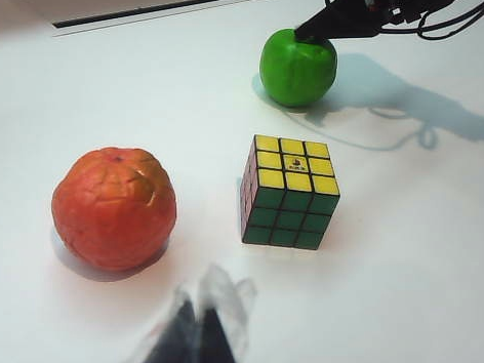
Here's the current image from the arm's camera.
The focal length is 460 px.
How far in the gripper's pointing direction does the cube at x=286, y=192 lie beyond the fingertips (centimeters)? 18.7 cm ahead.
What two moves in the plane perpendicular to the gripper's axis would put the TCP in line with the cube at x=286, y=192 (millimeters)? You'd move 37 mm to the right and 103 mm down.
